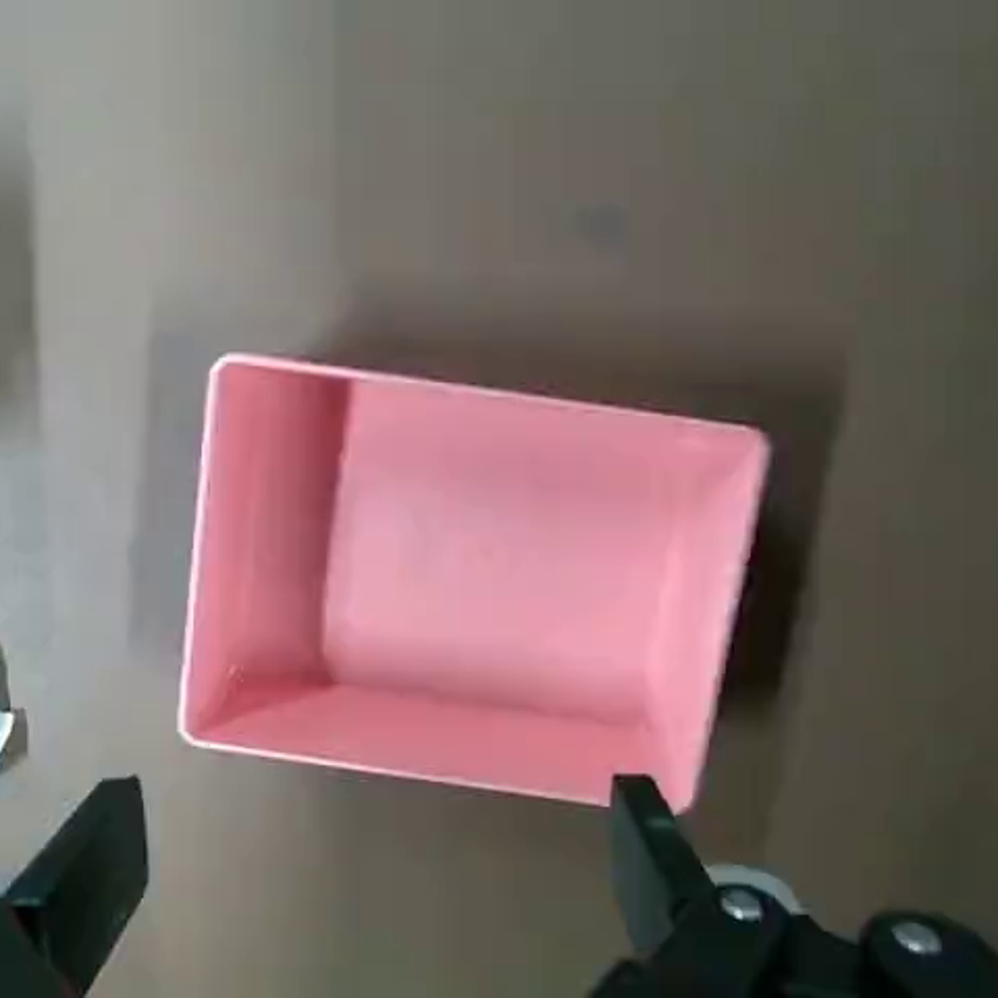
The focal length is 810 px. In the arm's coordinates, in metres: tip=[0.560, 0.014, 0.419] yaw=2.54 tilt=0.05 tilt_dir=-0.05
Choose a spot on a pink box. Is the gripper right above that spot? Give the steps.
Pink box: pixel (460, 583)
Going straight down, the gripper lands at: (445, 495)
Offset right in the picture ≈ 0.011 m
Offset up in the picture ≈ -0.063 m
Picture right, in the arm's axes = (cos(yaw), sin(yaw)) = (cos(2.54), sin(2.54)) = (-0.824, 0.566)
Picture up, in the arm's axes = (-sin(yaw), cos(yaw)) = (-0.566, -0.824)
Move = offset right × picture right + offset up × picture up = 0.011 × (-0.824, 0.566) + (-0.063) × (-0.566, -0.824) = (0.027, 0.058) m
New position = tip + move = (0.560, 0.014) + (0.027, 0.058) = (0.587, 0.072) m
Distance to move = √(0.027² + 0.058²) = 0.064 m
Lined up (within 0.02 m)? 0.064 ≥ 0.02, so no
